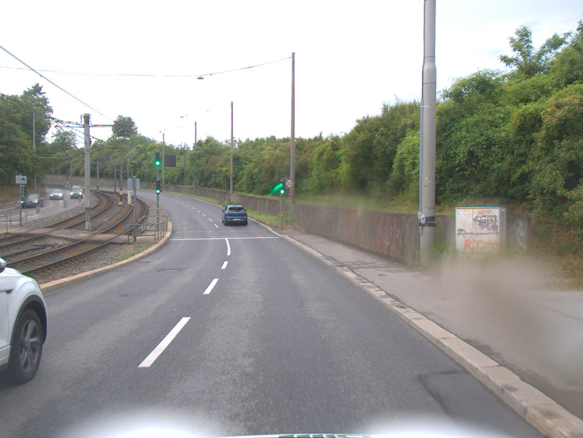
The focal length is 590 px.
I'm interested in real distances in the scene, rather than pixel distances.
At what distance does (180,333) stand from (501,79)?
13.3 m

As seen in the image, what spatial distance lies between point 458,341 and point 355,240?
1804 centimetres

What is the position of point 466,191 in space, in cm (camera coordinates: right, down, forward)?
(547, -83, 1840)

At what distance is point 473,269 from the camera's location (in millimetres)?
13893

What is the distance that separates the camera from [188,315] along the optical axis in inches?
367

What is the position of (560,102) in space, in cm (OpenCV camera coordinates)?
(622, -257, 1359)

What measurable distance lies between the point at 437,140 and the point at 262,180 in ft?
140

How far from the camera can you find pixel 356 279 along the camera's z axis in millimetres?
13754

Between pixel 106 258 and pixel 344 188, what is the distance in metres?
18.0

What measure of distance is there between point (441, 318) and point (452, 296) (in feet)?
6.80

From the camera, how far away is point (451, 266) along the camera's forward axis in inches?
580

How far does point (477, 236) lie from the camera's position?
14459 mm

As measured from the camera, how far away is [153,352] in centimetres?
669

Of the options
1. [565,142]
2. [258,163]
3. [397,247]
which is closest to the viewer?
[565,142]

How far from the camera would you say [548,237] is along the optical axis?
1452 centimetres

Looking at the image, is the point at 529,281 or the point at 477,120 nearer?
the point at 529,281

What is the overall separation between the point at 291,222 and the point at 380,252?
2133 centimetres

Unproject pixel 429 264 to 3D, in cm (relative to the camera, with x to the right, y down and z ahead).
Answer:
(360, 112, 1532)

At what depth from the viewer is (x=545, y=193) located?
1541 centimetres

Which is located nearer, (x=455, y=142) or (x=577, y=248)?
(x=577, y=248)

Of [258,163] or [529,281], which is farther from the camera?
[258,163]

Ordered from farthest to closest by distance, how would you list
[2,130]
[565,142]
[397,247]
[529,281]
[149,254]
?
[2,130] > [149,254] > [397,247] > [565,142] > [529,281]

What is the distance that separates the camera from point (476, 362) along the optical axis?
585 centimetres
